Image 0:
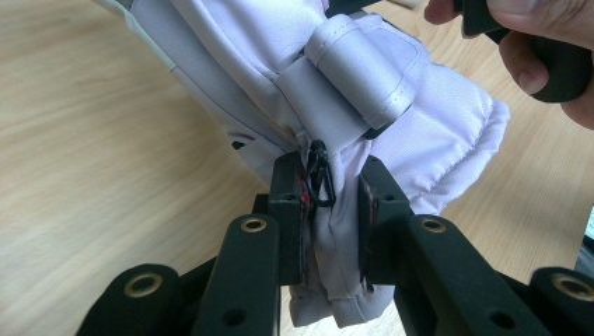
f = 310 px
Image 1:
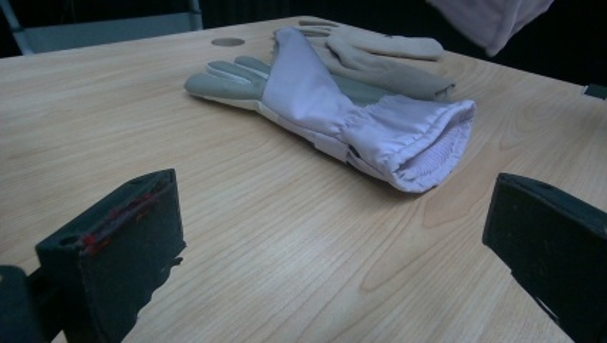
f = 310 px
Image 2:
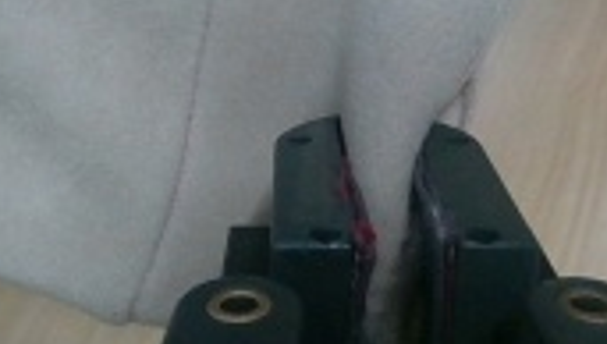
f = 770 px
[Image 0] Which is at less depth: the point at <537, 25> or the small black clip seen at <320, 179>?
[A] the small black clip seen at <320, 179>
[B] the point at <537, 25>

A

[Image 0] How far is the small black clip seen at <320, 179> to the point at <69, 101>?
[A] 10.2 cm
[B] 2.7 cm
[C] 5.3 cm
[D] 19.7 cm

D

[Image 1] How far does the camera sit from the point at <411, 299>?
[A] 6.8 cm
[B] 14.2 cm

B

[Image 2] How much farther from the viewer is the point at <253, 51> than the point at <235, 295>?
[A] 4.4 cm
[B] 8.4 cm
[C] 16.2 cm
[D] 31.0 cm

A

